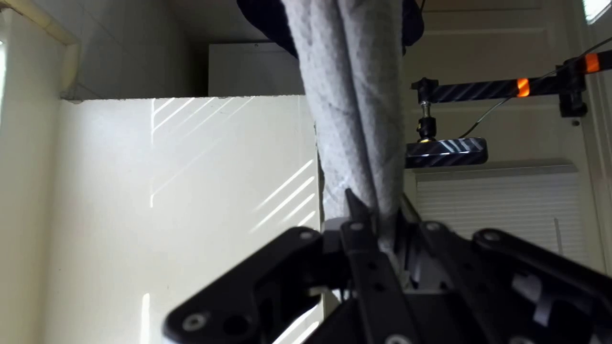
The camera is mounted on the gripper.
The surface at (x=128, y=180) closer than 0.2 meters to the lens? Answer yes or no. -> No
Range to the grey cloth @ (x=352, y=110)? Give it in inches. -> 5.4 inches
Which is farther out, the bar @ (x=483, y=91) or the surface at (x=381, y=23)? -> The bar @ (x=483, y=91)
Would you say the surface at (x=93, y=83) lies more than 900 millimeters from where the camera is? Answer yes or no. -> No
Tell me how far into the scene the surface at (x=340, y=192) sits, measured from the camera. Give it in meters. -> 0.155 meters
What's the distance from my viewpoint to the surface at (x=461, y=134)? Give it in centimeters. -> 149.5 centimeters
